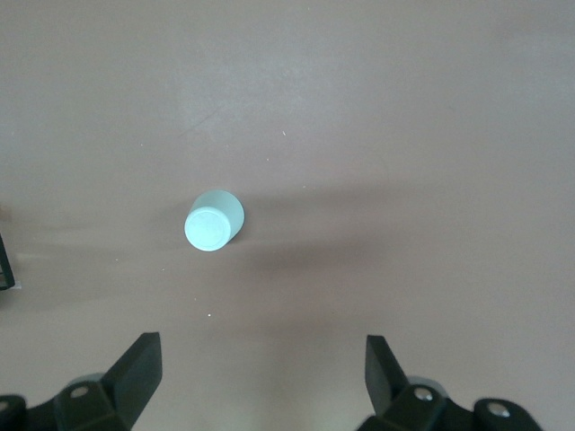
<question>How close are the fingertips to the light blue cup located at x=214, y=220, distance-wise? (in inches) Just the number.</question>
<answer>10.8</answer>
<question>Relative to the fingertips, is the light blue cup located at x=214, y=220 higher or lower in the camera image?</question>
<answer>higher</answer>
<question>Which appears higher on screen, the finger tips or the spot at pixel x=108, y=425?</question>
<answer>the finger tips</answer>
